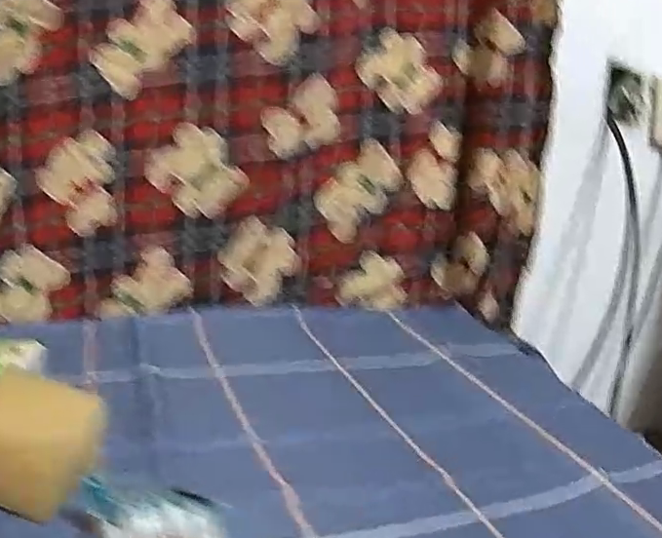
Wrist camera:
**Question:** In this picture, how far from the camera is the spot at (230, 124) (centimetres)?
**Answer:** Somewhere near 47.7 centimeters.

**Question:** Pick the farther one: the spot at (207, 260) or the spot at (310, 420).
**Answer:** Farther: the spot at (207, 260)

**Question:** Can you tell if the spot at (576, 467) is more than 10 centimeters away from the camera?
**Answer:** Yes.

